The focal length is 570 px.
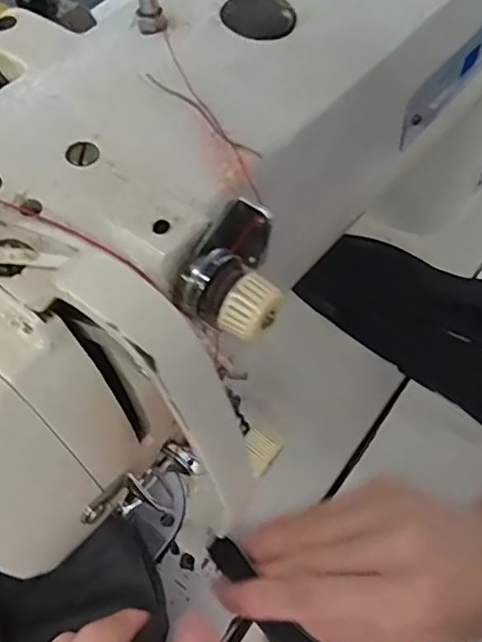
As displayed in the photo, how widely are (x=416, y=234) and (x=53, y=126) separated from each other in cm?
31.1

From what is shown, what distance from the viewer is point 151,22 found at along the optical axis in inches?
6.14

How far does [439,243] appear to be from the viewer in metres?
0.40

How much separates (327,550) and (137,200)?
0.18m

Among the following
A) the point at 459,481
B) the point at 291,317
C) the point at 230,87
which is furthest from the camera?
the point at 291,317

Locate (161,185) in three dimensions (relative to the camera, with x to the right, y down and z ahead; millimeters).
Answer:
(-18, -30, 130)

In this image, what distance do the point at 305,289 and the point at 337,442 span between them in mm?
102

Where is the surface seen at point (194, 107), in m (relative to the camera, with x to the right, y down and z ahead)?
(-0.011, -0.052, 0.141)

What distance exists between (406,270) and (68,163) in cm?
29.4

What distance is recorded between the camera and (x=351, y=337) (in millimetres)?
359

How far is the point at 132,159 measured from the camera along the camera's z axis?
0.435ft

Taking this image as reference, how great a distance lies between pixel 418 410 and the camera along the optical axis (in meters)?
0.34

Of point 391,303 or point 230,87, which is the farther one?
point 391,303

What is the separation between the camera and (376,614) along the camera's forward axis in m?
0.22

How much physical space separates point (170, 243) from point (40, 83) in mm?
62

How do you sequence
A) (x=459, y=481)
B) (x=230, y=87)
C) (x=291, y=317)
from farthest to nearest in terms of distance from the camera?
(x=291, y=317) > (x=459, y=481) > (x=230, y=87)

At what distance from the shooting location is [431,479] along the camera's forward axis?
0.32m

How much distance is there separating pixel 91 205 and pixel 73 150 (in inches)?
0.68

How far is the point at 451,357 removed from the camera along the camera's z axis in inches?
13.76

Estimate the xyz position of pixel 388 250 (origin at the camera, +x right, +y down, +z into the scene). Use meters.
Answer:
(0.099, -0.047, 0.385)

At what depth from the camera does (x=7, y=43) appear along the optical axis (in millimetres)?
163

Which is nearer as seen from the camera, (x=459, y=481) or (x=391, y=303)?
(x=459, y=481)

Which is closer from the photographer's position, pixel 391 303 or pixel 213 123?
pixel 213 123
